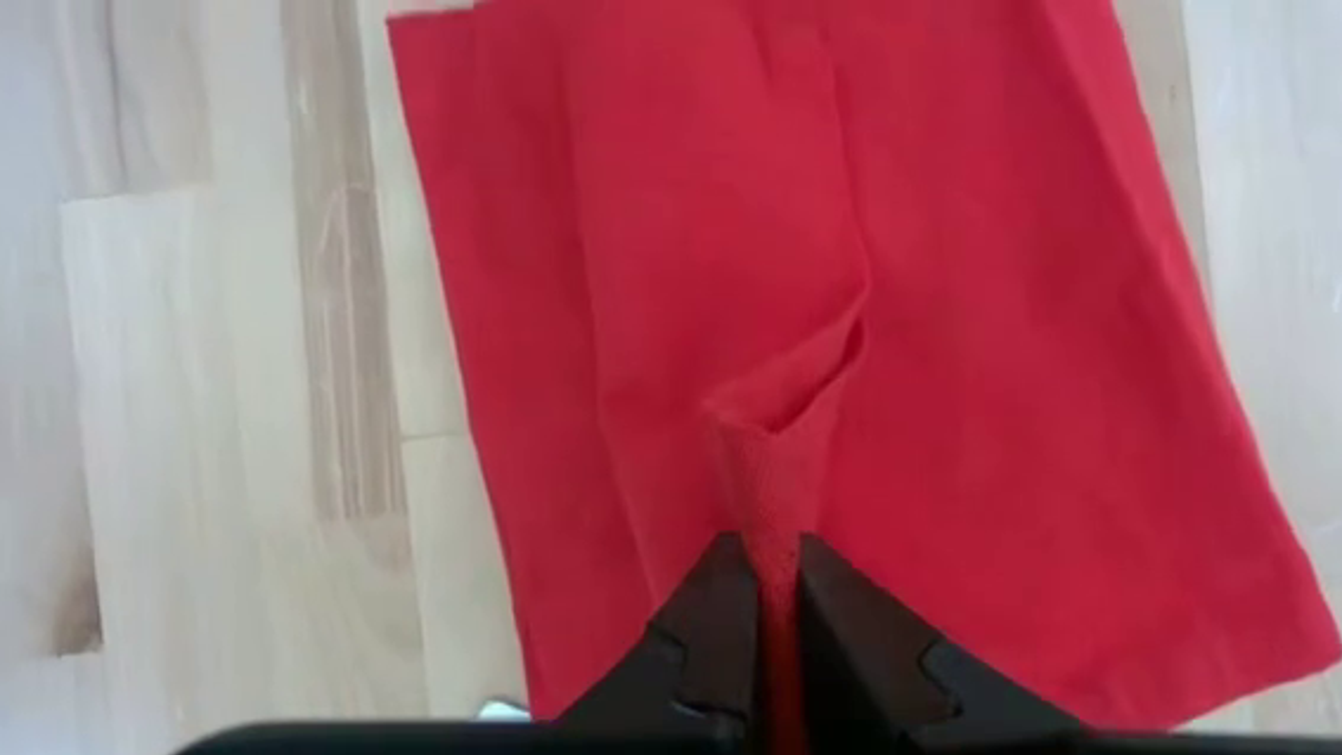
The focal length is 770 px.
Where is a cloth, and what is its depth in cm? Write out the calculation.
Pixel: (829, 315)
Opposite edges: (483, 470), (1183, 243)
Span in pixels = √((1183 - 483)² + (470 - 243)²) = 736 px
True span ≈ 20.5 cm
Distance = focal length × true span / span in pixels = 770 × 20.5 / 736 = 21.4 cm
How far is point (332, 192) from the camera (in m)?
0.220
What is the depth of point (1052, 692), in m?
0.210
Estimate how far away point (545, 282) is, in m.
0.218
